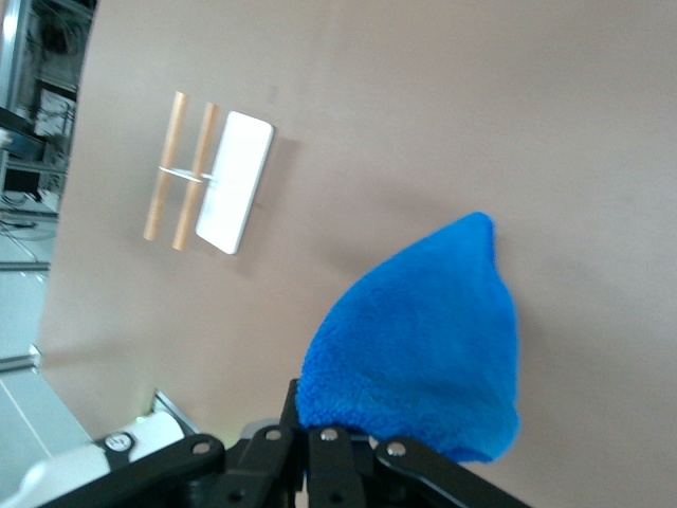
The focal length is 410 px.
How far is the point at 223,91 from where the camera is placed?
760mm

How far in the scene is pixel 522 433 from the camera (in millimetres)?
474

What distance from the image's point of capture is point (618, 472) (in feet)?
1.389

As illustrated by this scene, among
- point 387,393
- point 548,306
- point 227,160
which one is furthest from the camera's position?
point 227,160

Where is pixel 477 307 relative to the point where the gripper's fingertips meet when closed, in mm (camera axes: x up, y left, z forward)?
(33, -82, 50)

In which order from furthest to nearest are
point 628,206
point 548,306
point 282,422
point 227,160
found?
point 227,160 > point 548,306 > point 628,206 > point 282,422

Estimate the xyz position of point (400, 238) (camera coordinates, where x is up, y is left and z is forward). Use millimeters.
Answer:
(23, -81, 561)

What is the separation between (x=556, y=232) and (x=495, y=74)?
205mm

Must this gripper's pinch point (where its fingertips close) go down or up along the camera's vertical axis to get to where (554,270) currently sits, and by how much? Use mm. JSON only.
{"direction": "up", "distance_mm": 43}

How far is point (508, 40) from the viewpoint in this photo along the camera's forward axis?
1.595 ft

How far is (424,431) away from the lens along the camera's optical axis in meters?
0.144

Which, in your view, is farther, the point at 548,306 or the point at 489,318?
the point at 548,306

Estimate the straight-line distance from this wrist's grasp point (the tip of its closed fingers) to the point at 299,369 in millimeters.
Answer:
498

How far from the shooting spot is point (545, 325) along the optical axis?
46.1 cm

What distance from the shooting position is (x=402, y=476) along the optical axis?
0.101 metres

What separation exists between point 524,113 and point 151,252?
761 millimetres

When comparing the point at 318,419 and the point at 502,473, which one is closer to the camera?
the point at 318,419

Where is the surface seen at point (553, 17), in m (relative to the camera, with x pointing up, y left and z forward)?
(0.271, -0.241, 0.460)

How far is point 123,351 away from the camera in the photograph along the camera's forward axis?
3.095 ft

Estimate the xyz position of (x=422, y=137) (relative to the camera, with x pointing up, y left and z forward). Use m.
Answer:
(0.158, -0.108, 0.545)

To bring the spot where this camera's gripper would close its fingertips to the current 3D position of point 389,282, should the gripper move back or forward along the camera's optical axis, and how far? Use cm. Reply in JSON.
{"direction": "forward", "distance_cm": 3.8}

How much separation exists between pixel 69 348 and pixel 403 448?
125.2 centimetres

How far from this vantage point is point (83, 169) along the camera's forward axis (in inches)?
41.62

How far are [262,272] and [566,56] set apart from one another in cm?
52.3

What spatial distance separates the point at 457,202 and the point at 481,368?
362 mm

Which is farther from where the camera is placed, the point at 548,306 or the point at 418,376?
the point at 548,306

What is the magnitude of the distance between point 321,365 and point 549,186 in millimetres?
412
